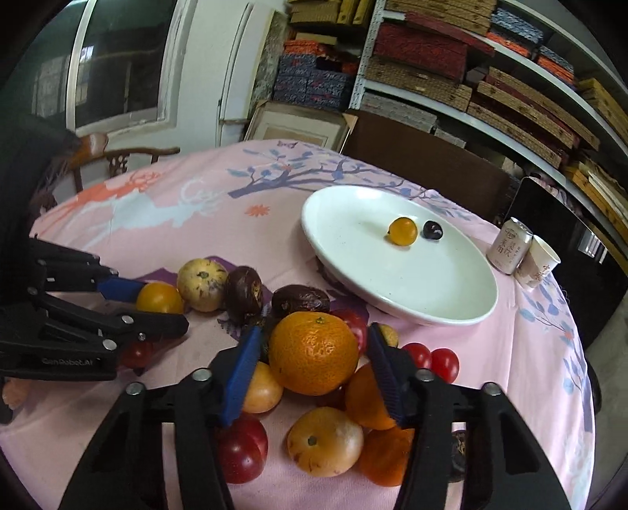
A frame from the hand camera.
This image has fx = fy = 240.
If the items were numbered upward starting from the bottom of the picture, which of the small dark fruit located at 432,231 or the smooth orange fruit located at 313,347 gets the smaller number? the smooth orange fruit
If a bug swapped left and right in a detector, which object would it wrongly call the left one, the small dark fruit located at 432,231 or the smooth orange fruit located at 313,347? the small dark fruit
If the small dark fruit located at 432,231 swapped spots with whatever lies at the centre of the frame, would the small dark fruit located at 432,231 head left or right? left
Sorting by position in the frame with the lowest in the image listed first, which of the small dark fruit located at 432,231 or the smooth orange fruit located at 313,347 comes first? the smooth orange fruit
